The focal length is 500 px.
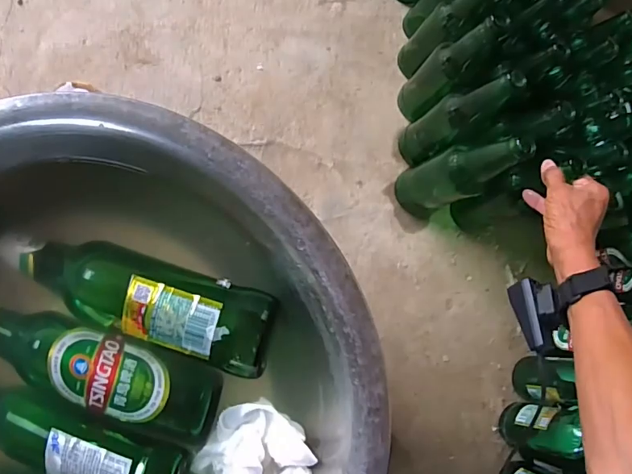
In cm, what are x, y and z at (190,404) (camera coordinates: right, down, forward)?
(-9.7, 13.0, 36.2)

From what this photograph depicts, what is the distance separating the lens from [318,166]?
687mm

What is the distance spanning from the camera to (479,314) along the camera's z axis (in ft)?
2.379

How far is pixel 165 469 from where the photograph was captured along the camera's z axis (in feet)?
1.175

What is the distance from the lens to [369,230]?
2.263 ft

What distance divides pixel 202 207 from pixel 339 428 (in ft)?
0.650

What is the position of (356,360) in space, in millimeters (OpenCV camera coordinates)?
(28, 85, 336)

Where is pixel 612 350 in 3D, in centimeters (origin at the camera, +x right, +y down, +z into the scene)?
(23.5, 9.1, 33.5)

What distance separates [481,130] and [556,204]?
6.72 inches

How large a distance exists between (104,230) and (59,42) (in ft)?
1.272

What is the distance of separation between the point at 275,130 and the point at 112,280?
378 mm

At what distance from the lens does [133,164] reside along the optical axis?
0.349m

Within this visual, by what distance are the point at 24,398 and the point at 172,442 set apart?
126mm

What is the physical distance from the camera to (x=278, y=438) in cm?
35.8

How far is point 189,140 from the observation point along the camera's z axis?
1.054 feet

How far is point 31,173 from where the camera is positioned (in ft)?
1.217

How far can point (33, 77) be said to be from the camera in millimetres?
591
